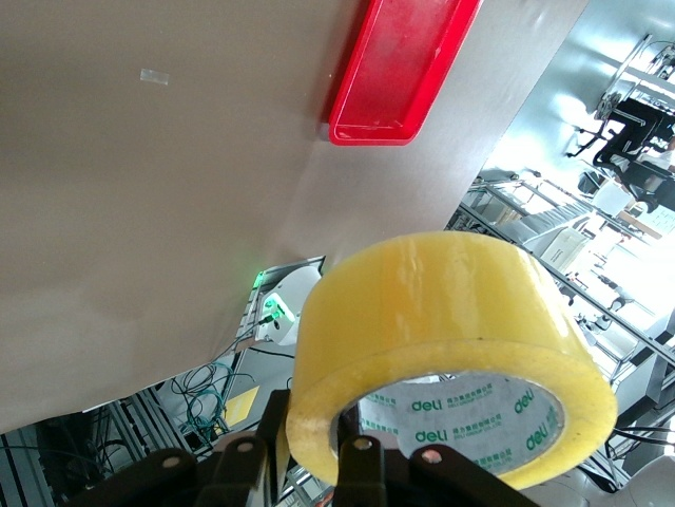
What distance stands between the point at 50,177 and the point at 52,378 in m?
0.372

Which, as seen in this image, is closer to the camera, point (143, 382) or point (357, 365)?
point (357, 365)

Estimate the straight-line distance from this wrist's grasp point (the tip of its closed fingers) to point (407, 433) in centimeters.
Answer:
4.2

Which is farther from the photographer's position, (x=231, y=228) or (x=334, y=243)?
(x=334, y=243)

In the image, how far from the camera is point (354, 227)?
40.05 inches

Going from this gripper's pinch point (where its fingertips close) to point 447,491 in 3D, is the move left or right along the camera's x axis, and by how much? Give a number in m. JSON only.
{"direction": "right", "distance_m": 0.036}

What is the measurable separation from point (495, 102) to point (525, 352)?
1.148 meters

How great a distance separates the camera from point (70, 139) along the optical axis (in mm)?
447

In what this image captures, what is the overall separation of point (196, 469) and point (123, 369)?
75.8cm

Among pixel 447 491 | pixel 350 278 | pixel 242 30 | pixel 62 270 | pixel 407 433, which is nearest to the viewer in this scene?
pixel 447 491

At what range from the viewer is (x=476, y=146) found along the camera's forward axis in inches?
47.09

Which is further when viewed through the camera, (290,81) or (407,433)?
(290,81)

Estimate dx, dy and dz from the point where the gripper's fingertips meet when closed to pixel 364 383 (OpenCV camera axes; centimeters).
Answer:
(1.7, -2.8, -5.2)

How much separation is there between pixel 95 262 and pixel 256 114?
310 millimetres

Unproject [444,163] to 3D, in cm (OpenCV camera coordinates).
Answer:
(28.6, -26.1, 112.5)

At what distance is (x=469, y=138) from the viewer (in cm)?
113.6

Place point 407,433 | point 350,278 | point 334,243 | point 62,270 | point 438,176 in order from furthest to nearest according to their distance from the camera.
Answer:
1. point 438,176
2. point 334,243
3. point 62,270
4. point 407,433
5. point 350,278

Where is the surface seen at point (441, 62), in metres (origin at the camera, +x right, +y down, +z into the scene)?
(0.196, -0.380, 0.792)

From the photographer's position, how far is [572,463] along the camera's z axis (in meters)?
0.145

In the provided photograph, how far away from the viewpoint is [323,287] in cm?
14.1

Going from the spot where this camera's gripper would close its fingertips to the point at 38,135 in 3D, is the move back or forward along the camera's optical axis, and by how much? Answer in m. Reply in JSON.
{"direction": "forward", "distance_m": 0.261}

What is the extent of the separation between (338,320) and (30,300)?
58.8 centimetres

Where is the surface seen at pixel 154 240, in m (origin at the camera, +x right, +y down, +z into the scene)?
(-0.282, -0.027, 0.616)

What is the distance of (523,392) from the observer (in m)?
0.161

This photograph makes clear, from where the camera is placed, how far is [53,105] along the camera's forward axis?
0.417 metres

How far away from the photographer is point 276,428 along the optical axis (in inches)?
5.19

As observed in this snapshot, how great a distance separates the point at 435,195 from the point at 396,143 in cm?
42.0
